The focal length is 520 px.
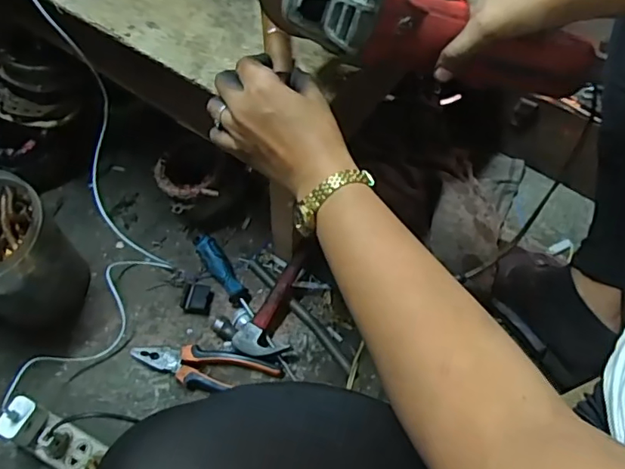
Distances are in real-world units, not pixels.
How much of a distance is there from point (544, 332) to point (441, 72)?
0.384 m

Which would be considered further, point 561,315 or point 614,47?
point 561,315

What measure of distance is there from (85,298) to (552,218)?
69.4cm

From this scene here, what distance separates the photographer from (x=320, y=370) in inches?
26.61

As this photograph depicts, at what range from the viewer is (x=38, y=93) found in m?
0.702

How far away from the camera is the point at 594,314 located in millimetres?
582

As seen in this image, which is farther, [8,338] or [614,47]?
[8,338]

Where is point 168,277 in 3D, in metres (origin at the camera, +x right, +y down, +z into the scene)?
(-0.203, 0.060, 0.727)

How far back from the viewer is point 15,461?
607 mm

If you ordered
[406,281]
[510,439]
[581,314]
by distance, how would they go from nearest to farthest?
[510,439] → [406,281] → [581,314]

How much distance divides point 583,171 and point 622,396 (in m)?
0.546

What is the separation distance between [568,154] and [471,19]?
495 mm

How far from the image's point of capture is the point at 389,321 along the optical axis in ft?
0.962

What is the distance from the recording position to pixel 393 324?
0.953 ft

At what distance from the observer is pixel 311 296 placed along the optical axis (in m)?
0.723

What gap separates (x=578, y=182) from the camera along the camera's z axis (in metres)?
0.825

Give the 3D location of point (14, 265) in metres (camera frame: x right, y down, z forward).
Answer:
(-0.317, 0.033, 0.544)

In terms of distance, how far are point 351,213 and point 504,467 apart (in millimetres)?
177

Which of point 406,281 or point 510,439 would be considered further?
point 406,281

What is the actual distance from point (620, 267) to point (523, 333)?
0.156 metres

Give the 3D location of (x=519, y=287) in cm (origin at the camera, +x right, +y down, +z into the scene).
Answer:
(26.6, 6.8, 68.5)

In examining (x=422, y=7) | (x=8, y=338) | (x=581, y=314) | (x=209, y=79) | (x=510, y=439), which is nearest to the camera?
(x=510, y=439)

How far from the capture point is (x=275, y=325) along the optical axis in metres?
0.696
